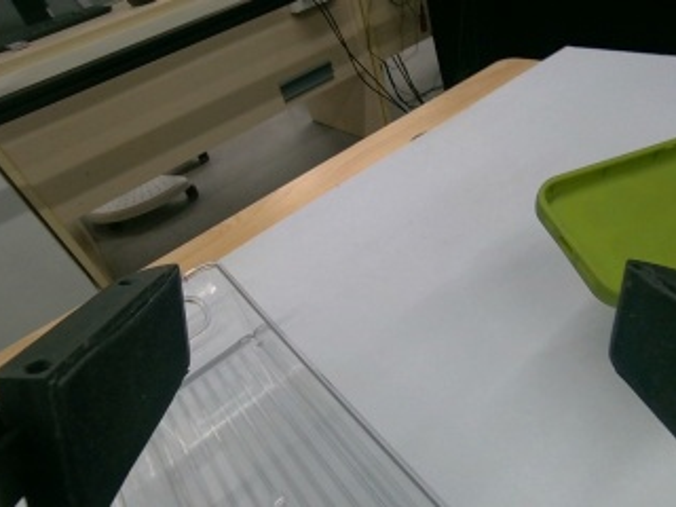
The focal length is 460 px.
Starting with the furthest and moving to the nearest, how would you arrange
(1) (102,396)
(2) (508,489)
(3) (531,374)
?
(3) (531,374) → (2) (508,489) → (1) (102,396)

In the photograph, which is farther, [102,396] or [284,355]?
[284,355]

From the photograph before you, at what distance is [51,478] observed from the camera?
60 mm

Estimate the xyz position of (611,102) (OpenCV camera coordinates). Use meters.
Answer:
(0.288, -0.159, 0.469)

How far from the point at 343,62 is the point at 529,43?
1.992 ft

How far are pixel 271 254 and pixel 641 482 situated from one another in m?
0.32

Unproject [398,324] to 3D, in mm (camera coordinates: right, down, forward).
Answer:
(42, 49, 320)

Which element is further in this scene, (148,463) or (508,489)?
(148,463)

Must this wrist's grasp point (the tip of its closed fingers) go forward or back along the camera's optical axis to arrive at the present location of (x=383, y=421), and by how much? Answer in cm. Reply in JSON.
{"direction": "forward", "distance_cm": 15.4}

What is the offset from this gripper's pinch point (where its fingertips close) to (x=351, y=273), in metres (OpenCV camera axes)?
(-0.002, 0.009, 0.262)

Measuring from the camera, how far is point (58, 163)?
48.98 inches

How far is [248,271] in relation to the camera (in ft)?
1.36

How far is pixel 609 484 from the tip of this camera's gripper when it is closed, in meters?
0.18

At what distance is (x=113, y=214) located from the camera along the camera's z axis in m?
1.79

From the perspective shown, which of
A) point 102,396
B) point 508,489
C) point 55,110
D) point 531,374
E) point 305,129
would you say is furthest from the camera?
point 305,129

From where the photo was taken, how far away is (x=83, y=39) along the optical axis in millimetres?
1152

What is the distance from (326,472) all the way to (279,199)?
1.136ft

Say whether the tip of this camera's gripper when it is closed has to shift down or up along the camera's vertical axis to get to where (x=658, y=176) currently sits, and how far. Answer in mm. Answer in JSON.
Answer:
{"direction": "up", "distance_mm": 47}

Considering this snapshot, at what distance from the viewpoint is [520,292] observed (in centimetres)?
31.2

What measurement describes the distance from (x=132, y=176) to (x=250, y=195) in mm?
517

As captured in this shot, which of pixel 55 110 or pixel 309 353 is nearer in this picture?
pixel 309 353

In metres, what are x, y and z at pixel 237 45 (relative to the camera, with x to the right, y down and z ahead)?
(-0.299, -0.621, 1.370)

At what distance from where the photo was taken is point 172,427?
0.995 ft

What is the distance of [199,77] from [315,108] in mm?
853

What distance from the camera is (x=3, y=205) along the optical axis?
3.869 ft

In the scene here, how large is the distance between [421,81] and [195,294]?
169.8 cm

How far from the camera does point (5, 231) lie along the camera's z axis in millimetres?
1206
